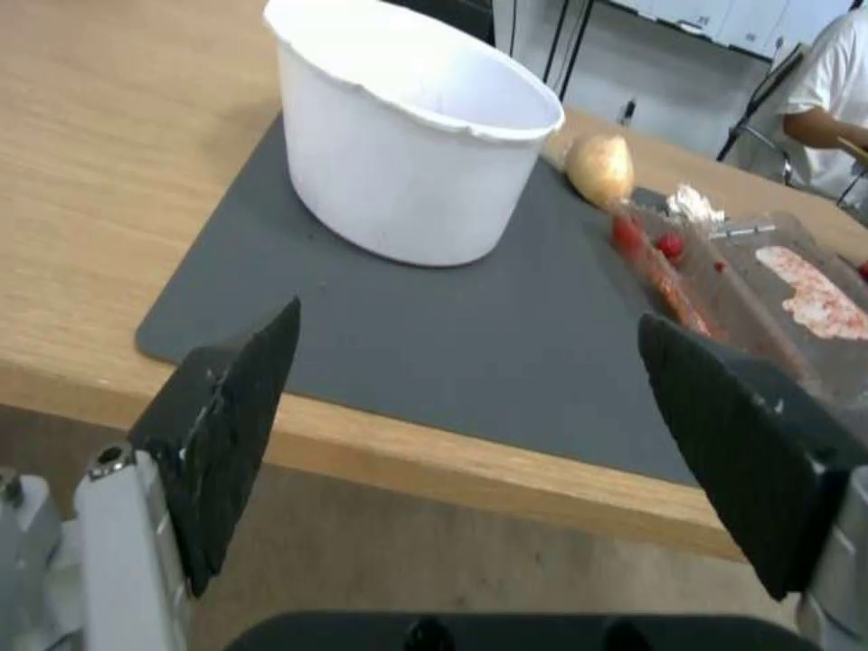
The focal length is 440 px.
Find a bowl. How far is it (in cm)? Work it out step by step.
Position in the image: (407, 155)
Edge pixels: (278, 67), (519, 197)
Apparent span = √((519 − 278)² + (197 − 67)²) = 274 px
Real span ≈ 17.9 cm
Depth = focal length × real span / apparent span = 440 × 17.9 / 274 = 28.7 cm
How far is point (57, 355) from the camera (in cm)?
20.4
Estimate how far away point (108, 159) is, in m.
0.308
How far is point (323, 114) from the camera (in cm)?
27.0
